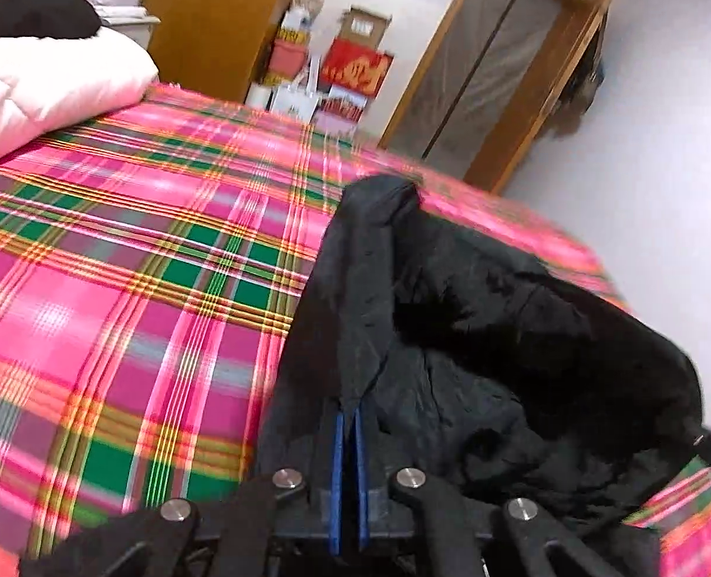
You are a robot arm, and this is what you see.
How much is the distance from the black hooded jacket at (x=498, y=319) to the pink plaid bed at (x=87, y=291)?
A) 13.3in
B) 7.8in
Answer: A)
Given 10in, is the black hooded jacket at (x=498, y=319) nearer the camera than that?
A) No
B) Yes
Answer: B)
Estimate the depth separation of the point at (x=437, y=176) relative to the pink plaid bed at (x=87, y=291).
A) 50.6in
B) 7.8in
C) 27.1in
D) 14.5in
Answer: C)
